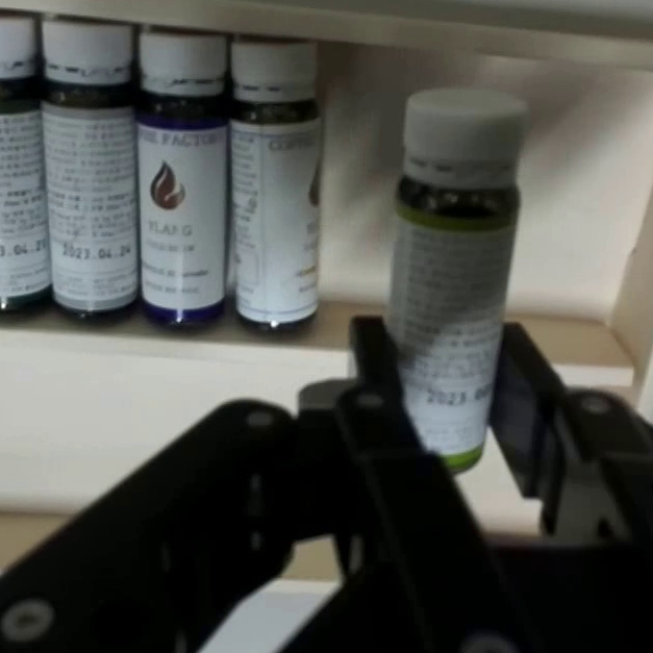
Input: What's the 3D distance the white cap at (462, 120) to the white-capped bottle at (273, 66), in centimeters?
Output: around 6.0 centimeters
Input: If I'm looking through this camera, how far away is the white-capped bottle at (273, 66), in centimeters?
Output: around 18.6 centimeters
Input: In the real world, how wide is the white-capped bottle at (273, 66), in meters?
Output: around 0.023 meters
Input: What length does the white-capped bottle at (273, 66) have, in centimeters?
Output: around 7.8 centimeters
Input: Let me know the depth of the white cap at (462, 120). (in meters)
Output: around 0.146 meters
